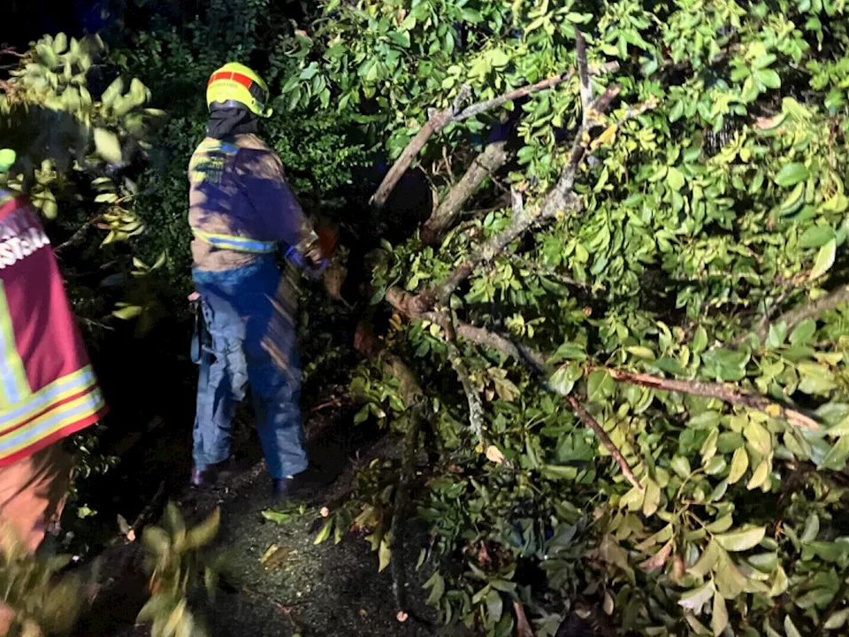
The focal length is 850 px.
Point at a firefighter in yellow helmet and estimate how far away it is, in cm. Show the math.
Pixel: (245, 283)
Edges: (234, 63), (276, 495)
Size in pixels = √((276 − 234)² + (495 − 63)²) = 434 px
Real size ≈ 164.1 cm
Distance = focal length × real size ÷ size in pixels = 850 × 164.1 ÷ 434 = 321.4 cm
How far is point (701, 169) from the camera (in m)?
2.997
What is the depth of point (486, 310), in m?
3.726
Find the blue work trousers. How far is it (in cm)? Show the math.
Pixel: (248, 361)
Edges: (241, 267), (271, 476)
Size in pixels = √((271 − 241)² + (476 − 267)²) = 211 px
Real size ≈ 82.4 cm
Distance = focal length × real size ÷ size in pixels = 850 × 82.4 ÷ 211 = 331.9 cm
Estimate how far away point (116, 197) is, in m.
3.289
